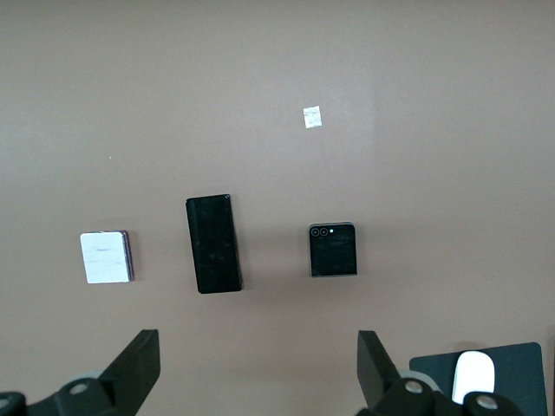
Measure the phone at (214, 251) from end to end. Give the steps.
Actual span ≈ 15.8 cm
Opposite edges: (207, 196), (220, 292)
Span in pixels = √((220 - 207)² + (292 - 196)²) = 97 px
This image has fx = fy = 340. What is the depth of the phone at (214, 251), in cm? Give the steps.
Distance from the camera = focal length × actual span / span in pixels = 340 × 15.8 / 97 = 55.4 cm
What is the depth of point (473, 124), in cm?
48.9
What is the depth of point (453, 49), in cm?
47.4
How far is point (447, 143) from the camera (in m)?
0.50
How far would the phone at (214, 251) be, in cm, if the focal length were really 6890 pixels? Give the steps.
Distance from the camera = focal length × actual span / span in pixels = 6890 × 15.8 / 97 = 1122.3 cm
